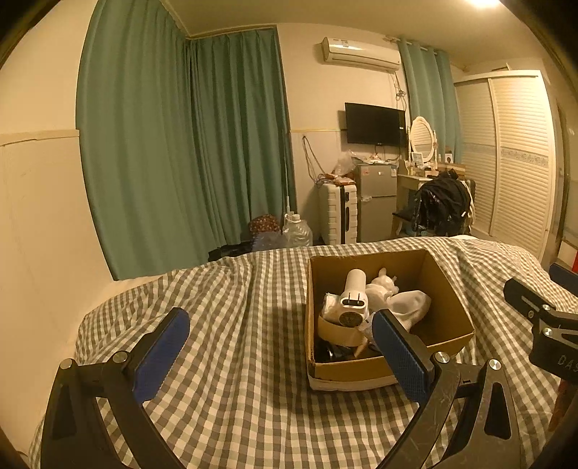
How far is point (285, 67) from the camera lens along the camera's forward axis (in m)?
1.741

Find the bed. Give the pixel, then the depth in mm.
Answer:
(235, 325), 341 mm

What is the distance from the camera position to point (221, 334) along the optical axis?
12.22 inches

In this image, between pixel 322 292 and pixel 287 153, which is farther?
pixel 287 153

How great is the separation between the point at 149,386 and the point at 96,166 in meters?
0.955

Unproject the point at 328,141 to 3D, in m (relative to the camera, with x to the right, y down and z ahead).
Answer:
(0.486, -1.063, 2.027)

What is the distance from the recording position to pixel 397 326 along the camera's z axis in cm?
8.6

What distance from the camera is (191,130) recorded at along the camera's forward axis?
1.832 metres

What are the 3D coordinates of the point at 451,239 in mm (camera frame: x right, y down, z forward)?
(506, -24, 515)

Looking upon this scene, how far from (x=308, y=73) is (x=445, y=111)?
5.850 ft

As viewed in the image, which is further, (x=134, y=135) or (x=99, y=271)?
(x=134, y=135)

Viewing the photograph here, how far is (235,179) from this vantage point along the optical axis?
7.186 feet

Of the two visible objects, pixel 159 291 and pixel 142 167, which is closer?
pixel 159 291

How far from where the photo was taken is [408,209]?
4.853 feet

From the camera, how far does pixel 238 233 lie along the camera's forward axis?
2402mm

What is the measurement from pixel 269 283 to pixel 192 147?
1.945 meters

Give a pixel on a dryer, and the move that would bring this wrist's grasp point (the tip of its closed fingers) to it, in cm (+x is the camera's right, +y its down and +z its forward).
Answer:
(349,301), offset (9.2, 3.8, 15.0)

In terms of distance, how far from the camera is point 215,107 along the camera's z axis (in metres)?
1.866

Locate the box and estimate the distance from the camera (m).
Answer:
[448,307], 0.253 m

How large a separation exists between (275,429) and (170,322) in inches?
8.22
